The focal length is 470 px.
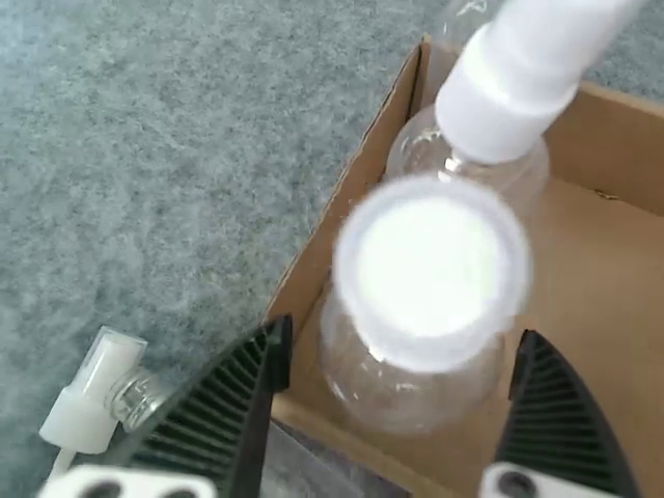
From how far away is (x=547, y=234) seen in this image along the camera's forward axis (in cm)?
19.8

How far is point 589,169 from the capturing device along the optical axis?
19.7 centimetres

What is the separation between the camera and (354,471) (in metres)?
0.165

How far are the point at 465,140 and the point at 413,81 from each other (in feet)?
0.331

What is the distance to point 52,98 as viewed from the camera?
0.236 meters

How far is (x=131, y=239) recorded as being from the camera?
0.204 meters

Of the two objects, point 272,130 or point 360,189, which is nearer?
point 360,189

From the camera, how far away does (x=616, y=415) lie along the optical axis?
0.170 meters

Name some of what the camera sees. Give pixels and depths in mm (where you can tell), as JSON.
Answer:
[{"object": "box", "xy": [330, 230], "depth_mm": 173}, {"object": "capped clear bottle", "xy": [431, 275]}]

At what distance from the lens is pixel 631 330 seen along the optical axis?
0.597 feet

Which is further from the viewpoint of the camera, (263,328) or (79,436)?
(79,436)

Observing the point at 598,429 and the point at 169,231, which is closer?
the point at 598,429

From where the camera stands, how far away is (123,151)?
0.729 ft

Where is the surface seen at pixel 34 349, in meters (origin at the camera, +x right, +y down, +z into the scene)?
(-0.122, 0.039, 0.185)

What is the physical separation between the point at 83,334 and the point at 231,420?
123mm

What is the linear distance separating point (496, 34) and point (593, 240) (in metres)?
0.143

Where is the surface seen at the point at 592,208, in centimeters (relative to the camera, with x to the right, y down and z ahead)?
(10.8, -1.8, 20.2)

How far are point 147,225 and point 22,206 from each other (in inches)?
2.33
